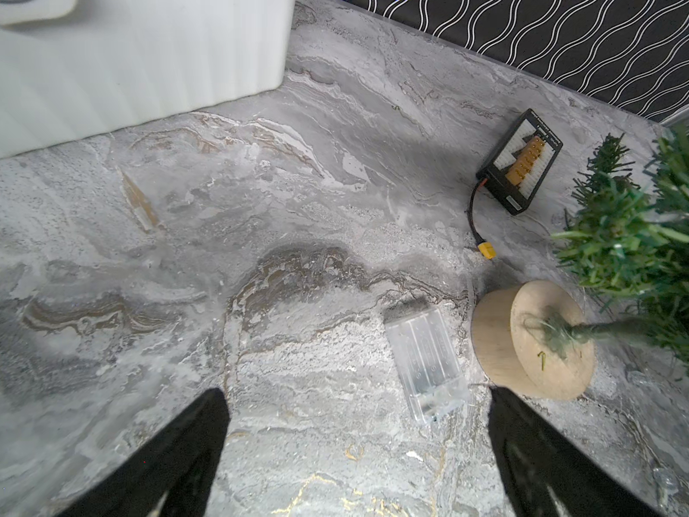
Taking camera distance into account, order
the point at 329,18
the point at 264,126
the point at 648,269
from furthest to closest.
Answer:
the point at 329,18
the point at 264,126
the point at 648,269

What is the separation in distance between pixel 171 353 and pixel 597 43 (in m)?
0.682

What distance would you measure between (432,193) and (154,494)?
12.06 inches

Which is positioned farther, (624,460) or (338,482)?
(624,460)

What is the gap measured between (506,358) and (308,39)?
0.370m

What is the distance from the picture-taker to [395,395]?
248 mm

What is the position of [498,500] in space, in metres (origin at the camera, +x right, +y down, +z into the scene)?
(0.131, 0.192, 0.248)

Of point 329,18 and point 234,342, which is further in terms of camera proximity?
point 329,18

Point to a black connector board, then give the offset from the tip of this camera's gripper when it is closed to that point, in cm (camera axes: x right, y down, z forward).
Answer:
[521,162], offset (20.7, -15.5, 23.4)

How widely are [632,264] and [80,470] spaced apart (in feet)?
1.019

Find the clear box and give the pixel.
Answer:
[426,358]

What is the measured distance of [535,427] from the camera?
7.3cm

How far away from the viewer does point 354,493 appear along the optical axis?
0.723 feet

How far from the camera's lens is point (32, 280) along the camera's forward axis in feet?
0.664

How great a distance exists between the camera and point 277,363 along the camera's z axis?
229mm

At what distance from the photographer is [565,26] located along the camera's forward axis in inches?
15.89

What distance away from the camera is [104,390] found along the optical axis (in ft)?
0.649

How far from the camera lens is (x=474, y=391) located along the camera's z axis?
0.881 feet

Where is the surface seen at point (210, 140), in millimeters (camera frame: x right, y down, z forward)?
(-118, -99, 260)
